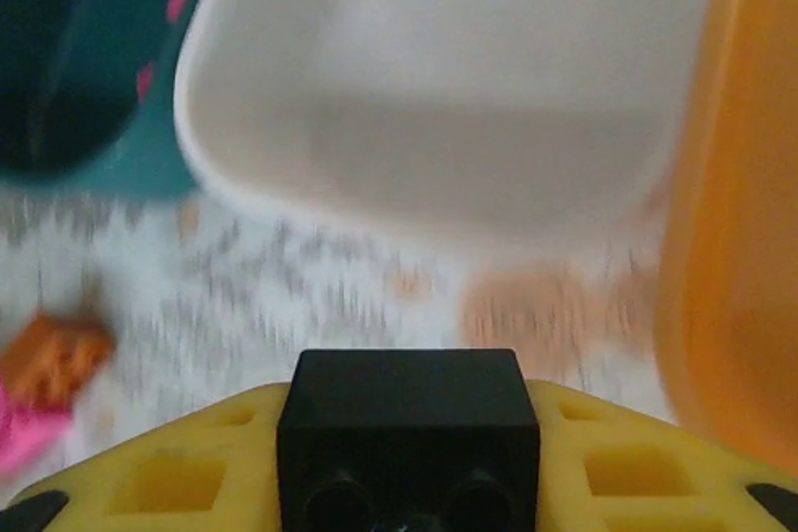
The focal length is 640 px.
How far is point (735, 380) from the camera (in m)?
0.18
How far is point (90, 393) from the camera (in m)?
0.27
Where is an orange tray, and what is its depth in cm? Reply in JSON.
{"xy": [790, 195], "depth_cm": 18.5}
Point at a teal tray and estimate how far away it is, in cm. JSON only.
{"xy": [20, 138], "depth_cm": 31.9}
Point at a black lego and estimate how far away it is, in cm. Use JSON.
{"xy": [407, 435], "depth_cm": 6.9}
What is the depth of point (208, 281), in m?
0.27
